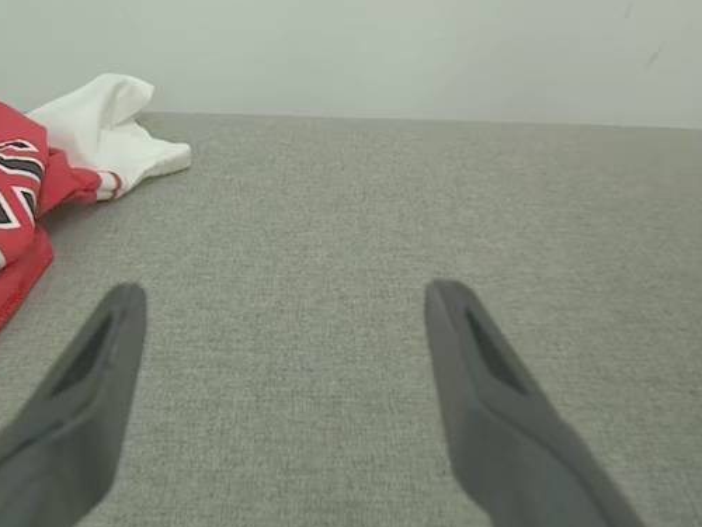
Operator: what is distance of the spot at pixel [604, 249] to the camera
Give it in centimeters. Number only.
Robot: 30.2
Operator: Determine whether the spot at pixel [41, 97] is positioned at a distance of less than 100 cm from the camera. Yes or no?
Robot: Yes
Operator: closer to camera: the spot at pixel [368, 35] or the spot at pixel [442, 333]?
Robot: spot at pixel [442, 333]
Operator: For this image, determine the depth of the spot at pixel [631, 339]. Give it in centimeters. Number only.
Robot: 25.6
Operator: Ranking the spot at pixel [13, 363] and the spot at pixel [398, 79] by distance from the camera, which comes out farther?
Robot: spot at pixel [398, 79]
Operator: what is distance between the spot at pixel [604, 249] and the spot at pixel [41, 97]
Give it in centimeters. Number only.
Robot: 47.7
